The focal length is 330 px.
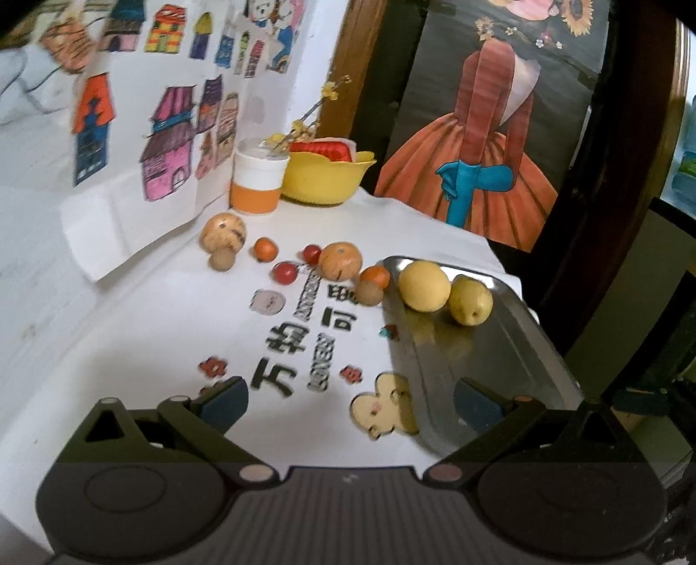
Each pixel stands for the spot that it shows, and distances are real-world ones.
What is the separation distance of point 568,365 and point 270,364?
98.0 cm

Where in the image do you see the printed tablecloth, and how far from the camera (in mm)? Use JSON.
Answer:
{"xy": [152, 330], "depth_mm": 226}

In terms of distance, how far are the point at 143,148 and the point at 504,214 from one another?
3.263ft

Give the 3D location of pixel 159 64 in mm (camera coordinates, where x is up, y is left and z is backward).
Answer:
(192, 155, -173)

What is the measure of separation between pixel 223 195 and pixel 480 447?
0.471 meters

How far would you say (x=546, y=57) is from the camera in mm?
620

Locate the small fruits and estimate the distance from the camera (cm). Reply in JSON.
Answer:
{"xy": [340, 261], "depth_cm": 34.3}

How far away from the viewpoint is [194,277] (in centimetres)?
30.0

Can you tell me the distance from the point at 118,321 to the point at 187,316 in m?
0.064

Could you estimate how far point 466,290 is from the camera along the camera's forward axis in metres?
0.333

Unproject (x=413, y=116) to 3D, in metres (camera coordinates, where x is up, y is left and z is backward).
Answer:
(0.513, -0.176, -0.781)

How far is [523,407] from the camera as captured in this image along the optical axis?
3.38 inches

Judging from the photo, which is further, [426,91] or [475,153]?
[475,153]

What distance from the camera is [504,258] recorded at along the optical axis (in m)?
1.021

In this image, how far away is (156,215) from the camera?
261 mm

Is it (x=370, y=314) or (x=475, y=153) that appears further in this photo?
(x=475, y=153)

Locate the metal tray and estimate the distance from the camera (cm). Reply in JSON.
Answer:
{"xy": [513, 348], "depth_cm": 33.8}

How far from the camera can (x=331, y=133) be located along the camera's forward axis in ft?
2.084

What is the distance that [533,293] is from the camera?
1080 mm

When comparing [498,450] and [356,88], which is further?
[356,88]
